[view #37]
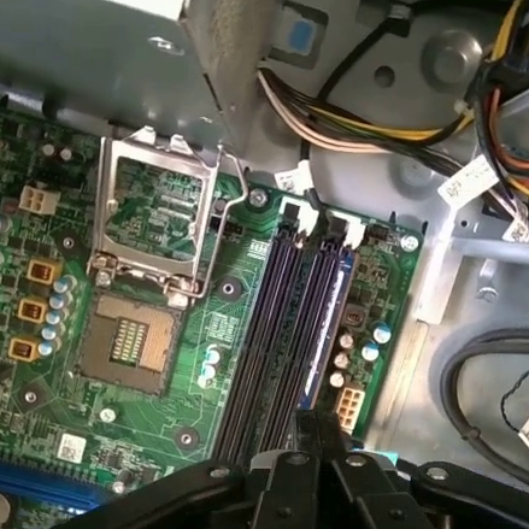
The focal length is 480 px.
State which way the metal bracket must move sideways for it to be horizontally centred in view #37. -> right
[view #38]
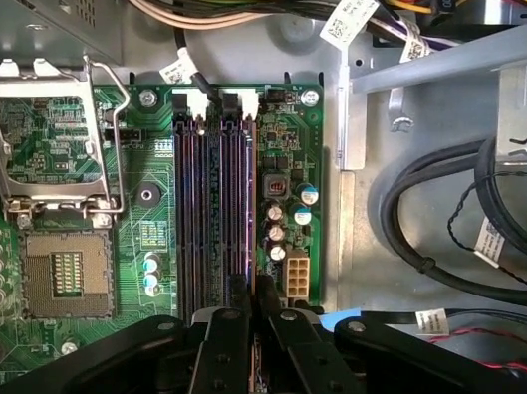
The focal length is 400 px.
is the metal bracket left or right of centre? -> right
